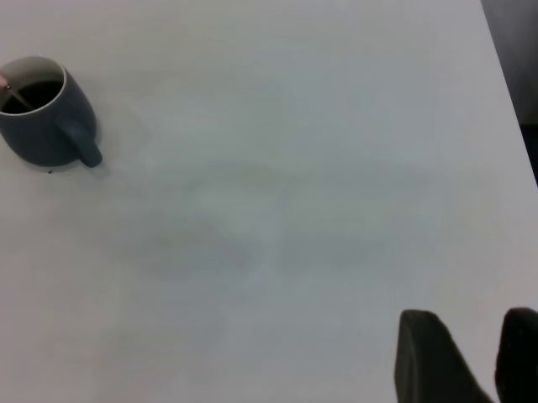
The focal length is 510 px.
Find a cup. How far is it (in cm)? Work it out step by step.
Location: (44, 122)
Edges: (51, 60), (51, 166)
Size in the image = 166 - 60 = 106 px
Physical size ≈ 11.0 cm
Distance from the camera = focal length * physical size / size in the image = 510 * 11.0 / 106 = 52.9 cm
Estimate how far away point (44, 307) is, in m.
0.479
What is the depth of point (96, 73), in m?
0.624
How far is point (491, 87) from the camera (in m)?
0.625
